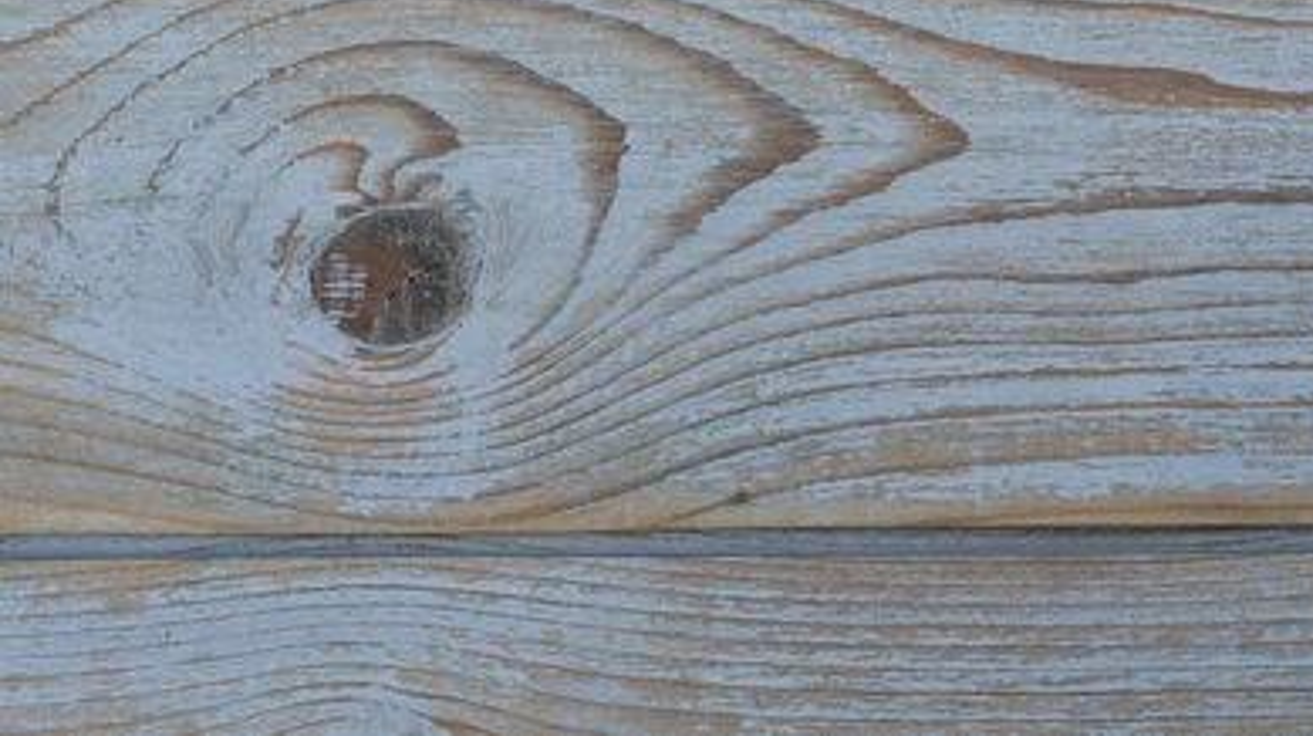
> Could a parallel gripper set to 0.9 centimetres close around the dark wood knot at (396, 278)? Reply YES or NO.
NO
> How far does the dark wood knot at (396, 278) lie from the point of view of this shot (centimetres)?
35.3 centimetres
